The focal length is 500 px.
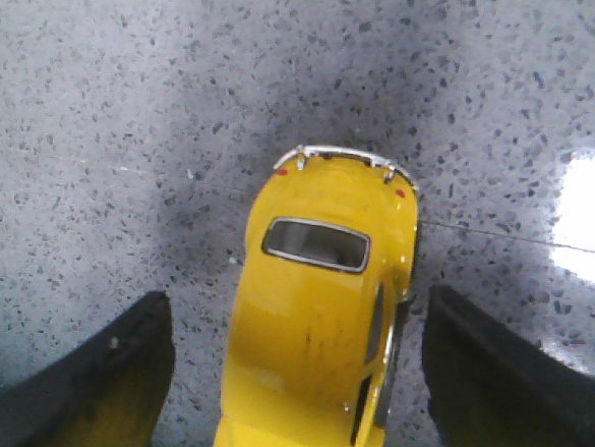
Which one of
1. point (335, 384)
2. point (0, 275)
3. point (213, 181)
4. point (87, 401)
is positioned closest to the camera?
point (87, 401)

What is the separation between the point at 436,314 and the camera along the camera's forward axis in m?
0.106

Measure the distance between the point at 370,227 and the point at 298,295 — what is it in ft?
0.081

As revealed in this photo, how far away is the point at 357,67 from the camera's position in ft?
0.483

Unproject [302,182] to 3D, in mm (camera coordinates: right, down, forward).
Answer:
(1, -11, 135)

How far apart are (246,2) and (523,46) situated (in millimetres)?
82

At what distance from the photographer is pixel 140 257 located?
175mm

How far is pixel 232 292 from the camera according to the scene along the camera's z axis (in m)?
0.166

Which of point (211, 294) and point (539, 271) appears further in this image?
point (211, 294)

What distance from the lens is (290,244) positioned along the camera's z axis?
0.410 feet

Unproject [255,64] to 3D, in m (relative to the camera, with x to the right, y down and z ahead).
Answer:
(-0.013, -0.050, 0.156)

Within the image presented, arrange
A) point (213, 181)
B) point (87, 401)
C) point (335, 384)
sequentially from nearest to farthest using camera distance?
1. point (87, 401)
2. point (335, 384)
3. point (213, 181)

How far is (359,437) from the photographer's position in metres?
0.128

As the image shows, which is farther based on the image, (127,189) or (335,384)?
(127,189)

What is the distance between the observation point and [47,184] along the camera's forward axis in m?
0.184

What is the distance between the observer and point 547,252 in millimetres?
138

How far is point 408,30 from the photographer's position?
0.466 ft

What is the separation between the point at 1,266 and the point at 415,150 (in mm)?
160

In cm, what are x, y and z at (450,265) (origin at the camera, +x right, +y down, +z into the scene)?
(4.4, 1.2, 14.6)

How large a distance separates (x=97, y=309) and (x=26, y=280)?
0.032 meters

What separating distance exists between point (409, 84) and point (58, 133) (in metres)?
0.124

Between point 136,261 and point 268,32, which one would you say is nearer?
point 268,32
